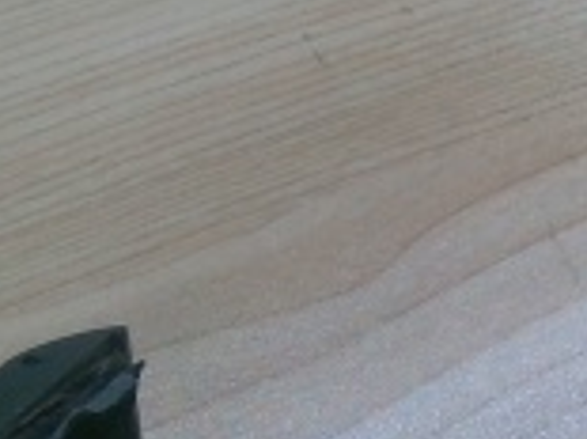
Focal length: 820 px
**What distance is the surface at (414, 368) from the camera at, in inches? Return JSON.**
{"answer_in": 4.8}

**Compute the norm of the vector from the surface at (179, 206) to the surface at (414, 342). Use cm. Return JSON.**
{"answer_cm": 4.7}

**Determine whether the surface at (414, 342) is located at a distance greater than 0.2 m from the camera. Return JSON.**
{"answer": false}

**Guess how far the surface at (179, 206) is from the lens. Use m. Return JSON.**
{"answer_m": 0.145}

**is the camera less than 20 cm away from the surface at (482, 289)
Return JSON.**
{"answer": true}

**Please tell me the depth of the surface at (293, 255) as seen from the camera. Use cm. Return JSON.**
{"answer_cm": 13.6}

